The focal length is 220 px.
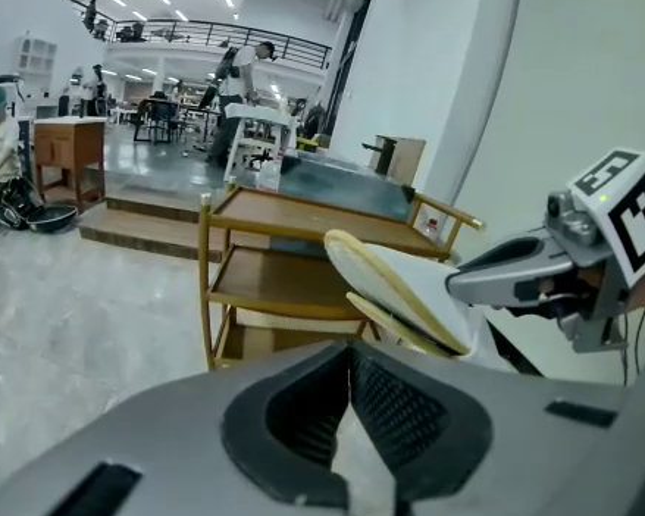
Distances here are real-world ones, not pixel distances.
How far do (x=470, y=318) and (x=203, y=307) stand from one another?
628 mm

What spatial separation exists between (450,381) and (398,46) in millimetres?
1833

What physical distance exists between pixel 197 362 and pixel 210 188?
1.495 m

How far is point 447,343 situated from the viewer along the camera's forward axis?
0.155 m

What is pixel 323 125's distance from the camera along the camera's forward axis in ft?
14.994

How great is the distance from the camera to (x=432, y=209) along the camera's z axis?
815mm

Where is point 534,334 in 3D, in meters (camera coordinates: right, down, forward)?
(0.617, 0.252, 0.486)

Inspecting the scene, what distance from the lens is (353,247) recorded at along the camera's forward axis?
148 mm

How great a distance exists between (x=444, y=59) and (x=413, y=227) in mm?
761

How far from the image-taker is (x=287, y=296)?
639 millimetres

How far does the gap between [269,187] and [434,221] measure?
1.247 m

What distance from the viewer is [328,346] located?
10.3 centimetres

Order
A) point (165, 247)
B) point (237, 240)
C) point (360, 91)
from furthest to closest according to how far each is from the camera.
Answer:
point (360, 91), point (237, 240), point (165, 247)

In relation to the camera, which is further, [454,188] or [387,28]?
[387,28]

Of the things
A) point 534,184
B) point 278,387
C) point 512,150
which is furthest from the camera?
point 512,150

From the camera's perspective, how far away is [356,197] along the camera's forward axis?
2.531ft

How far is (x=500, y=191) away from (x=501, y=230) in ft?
0.454

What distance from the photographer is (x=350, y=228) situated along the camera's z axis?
2.094 ft

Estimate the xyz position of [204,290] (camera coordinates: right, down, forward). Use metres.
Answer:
(-0.305, 0.089, 0.552)

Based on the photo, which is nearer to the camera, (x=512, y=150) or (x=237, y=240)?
(x=512, y=150)

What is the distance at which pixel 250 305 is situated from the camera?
0.573 meters

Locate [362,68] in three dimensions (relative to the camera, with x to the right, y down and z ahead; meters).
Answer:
(0.385, -1.989, 1.806)

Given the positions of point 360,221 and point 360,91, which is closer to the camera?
point 360,221
